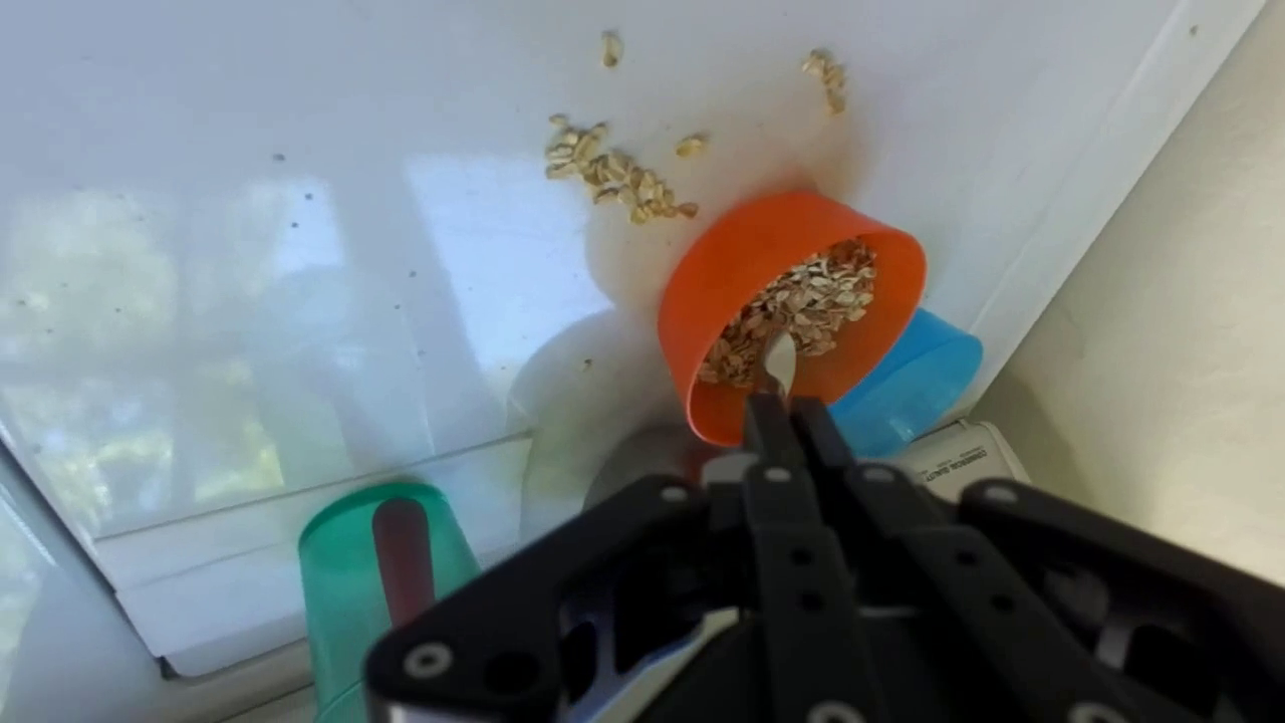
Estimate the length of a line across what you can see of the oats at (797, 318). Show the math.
Real size ≈ 9.0 cm
Edges: (707, 383), (875, 263)
Size in the image = √((875 - 707)² + (383 - 263)²) = 206 px
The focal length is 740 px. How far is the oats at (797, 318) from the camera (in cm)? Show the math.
Depth = focal length × real size / size in the image = 740 × 9.0 / 206 = 32.3 cm
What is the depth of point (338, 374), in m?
0.259
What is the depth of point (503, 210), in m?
0.241
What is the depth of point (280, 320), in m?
0.232
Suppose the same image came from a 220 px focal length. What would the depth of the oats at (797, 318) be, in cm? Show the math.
Depth = focal length × real size / size in the image = 220 × 9.0 / 206 = 9.6 cm
